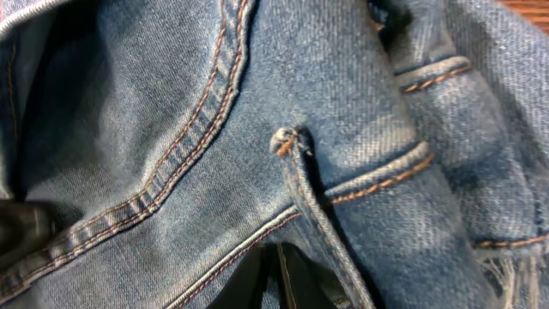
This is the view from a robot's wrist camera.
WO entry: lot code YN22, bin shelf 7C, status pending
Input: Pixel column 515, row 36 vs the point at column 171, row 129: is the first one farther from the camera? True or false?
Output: false
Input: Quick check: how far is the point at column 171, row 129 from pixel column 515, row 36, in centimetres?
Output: 12.8 cm
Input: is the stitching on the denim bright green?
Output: No, it's orange-brown.
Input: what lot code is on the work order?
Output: YN22
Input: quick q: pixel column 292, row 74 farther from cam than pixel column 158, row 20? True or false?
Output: false
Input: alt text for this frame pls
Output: Close-up of rumpled blue denim with orange-brown stitched seams.
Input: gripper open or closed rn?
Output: Can't tell for sure from this view.
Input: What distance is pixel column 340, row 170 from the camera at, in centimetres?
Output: 8.5 cm
